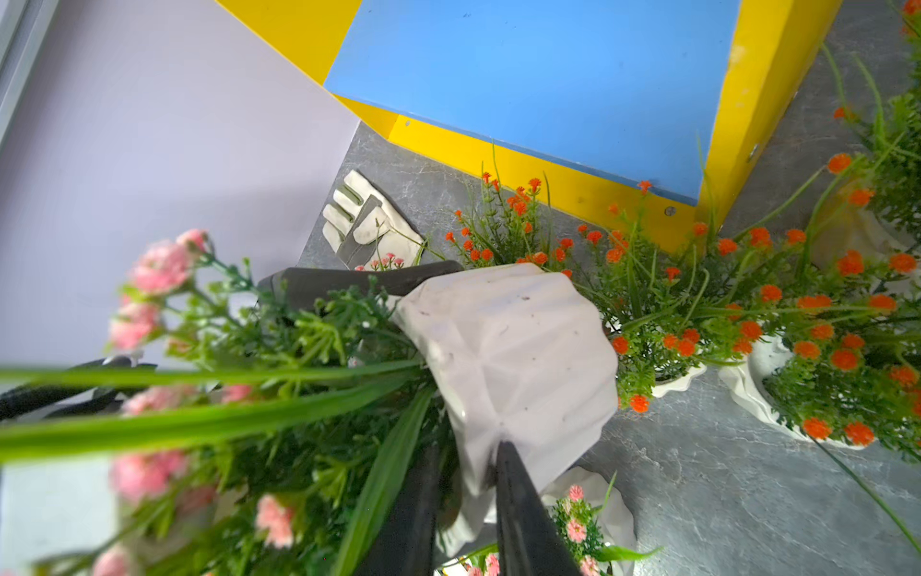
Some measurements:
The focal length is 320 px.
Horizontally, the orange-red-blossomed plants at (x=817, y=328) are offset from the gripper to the right.
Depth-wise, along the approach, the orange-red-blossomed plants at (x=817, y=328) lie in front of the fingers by 0.066 m.
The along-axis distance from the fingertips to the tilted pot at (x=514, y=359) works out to 0.016 m.
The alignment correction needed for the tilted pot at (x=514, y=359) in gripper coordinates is 0.015 m to the right and 0.023 m up.
